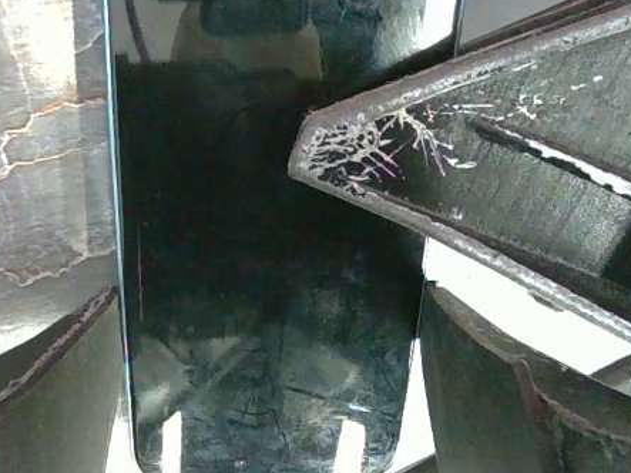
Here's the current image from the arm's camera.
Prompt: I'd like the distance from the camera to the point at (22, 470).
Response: About 8.3cm

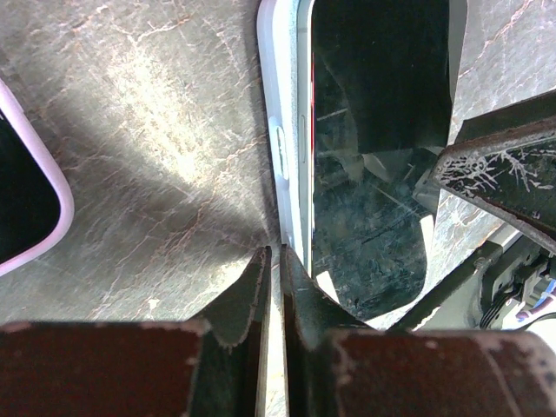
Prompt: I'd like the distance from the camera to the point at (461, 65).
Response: About 18.5cm

